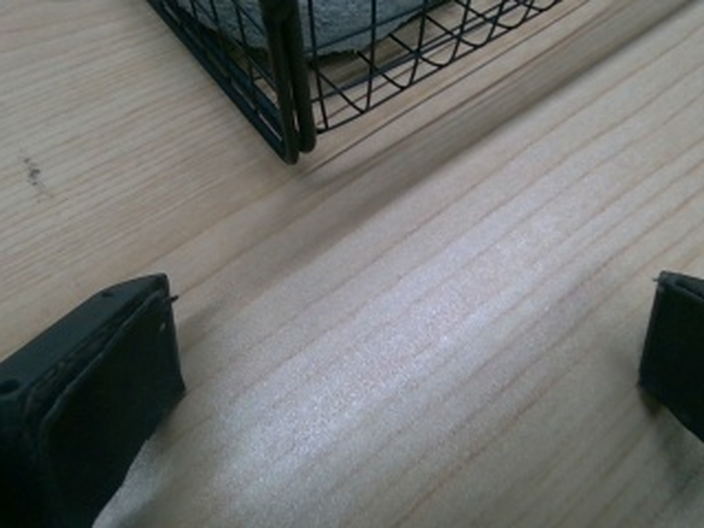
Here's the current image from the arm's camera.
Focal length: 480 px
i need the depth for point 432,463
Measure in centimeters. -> 9.2 cm
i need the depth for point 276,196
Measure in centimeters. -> 11.9 cm
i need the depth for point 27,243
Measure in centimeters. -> 11.5 cm
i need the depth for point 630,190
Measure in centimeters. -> 11.8 cm
